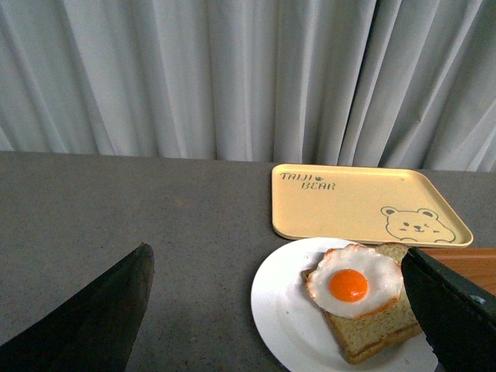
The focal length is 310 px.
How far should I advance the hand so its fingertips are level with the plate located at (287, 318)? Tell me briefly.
Around 15.4 centimetres to go.
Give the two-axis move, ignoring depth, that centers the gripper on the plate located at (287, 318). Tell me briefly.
3.7 centimetres right and 23.4 centimetres down in the tool frame.
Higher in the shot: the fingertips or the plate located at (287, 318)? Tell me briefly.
The fingertips are higher in the shot.
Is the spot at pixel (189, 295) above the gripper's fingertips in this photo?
No.
